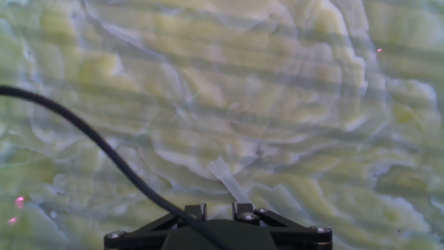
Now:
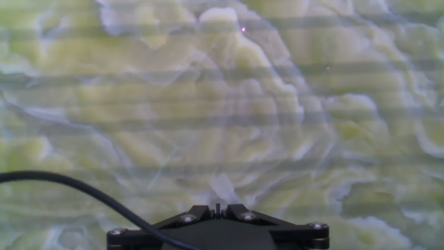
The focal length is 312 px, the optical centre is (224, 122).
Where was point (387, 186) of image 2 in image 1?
[424, 174]
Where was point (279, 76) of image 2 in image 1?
[352, 46]
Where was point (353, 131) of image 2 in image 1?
[408, 116]
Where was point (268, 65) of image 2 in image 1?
[345, 33]
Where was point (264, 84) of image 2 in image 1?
[336, 51]
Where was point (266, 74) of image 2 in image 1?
[340, 42]
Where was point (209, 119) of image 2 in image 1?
[273, 74]
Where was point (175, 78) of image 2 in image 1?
[252, 26]
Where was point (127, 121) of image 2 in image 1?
[196, 59]
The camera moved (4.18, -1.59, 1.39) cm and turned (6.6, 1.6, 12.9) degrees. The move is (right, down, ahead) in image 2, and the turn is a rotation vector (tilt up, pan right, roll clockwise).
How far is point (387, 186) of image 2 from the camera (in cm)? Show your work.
Same point in image 1: (424, 174)
Lens distortion: small
With the camera's turn undone = (424, 174) rotated by (-6.6, -1.6, -12.9) degrees = (426, 165)
Disparity in x = 426 - 387 = 39 px
Pixels from centre = 426 - 224 = 202 px
Depth = (focal length × move right - pixels from centre × move ahead) / disparity = (312 × 4.18 - 202 × 1.39) / 39 = (1304.16 - 280.78) / 39 = 1023.38 / 39 = 26.2 cm
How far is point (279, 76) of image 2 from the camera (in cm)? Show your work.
Same point in image 1: (352, 46)
Lens distortion: small
With the camera's turn undone = (352, 46) rotated by (-6.6, -1.6, -12.9) degrees = (323, 59)
Disparity in x = 323 - 279 = 44 px
Pixels from centre = 323 - 224 = 99 px
Depth = (focal length × move right - pixels from centre × move ahead) / disparity = (312 × 4.18 - 99 × 1.39) / 44 = (1304.16 - 137.61) / 44 = 1166.55 / 44 = 26.5 cm
